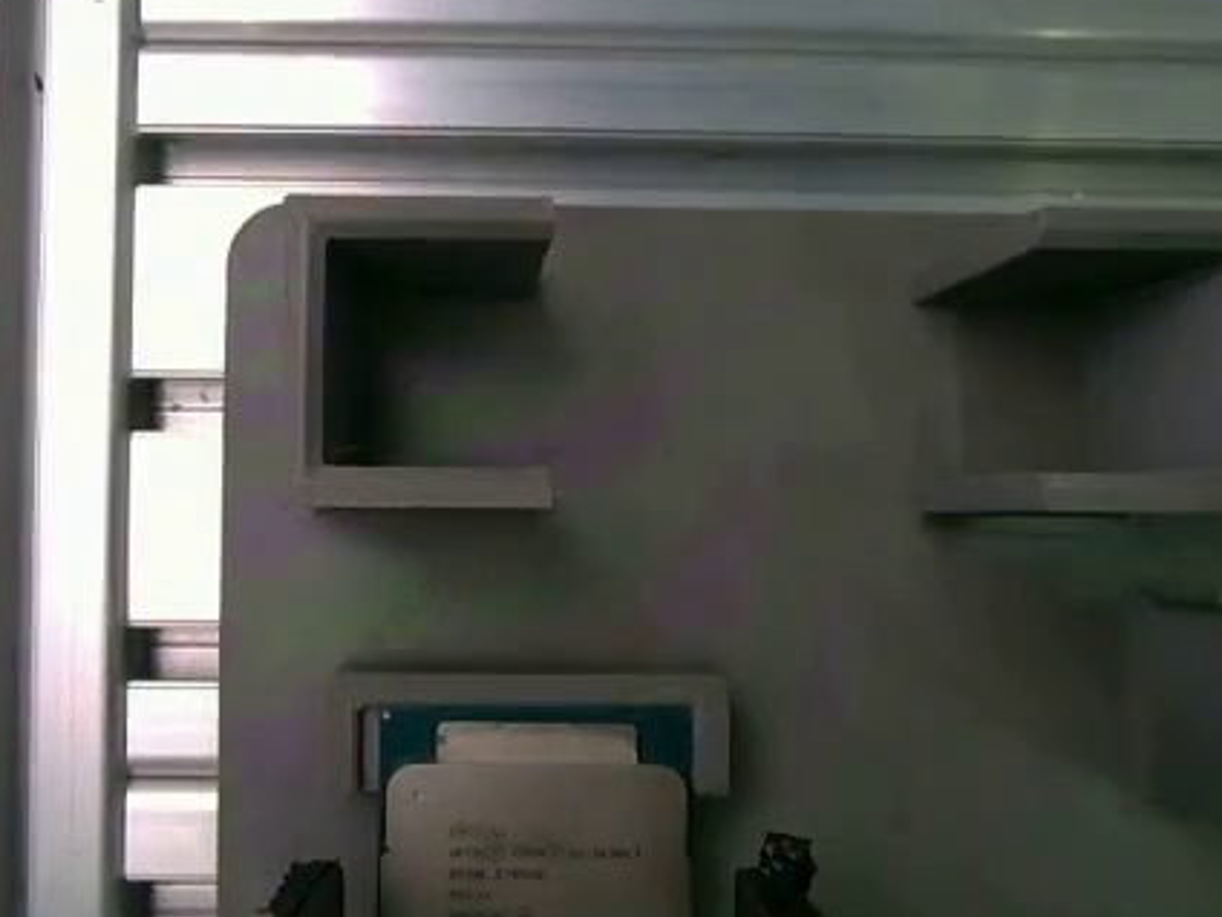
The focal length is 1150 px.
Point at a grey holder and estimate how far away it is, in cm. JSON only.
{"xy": [1116, 376], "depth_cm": 17.0}
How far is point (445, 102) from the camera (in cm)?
18.8
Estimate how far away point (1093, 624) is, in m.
0.178
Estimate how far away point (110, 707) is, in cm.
18.2
